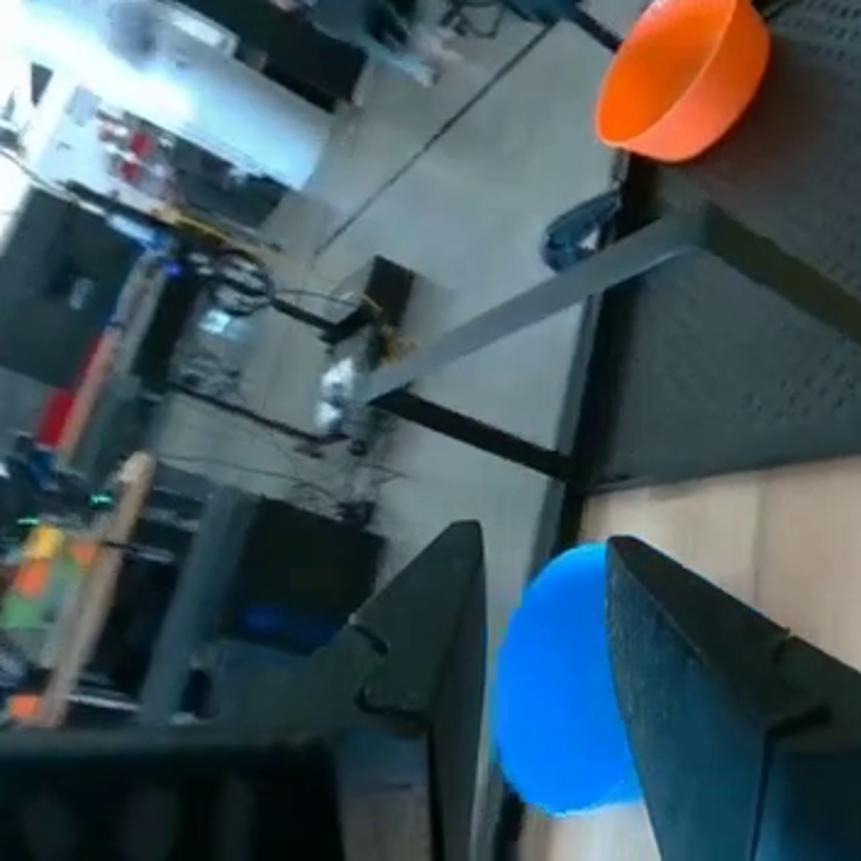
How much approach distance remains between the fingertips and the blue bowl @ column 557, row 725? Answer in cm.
22.3 centimetres
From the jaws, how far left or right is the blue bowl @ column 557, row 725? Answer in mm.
right 30 millimetres
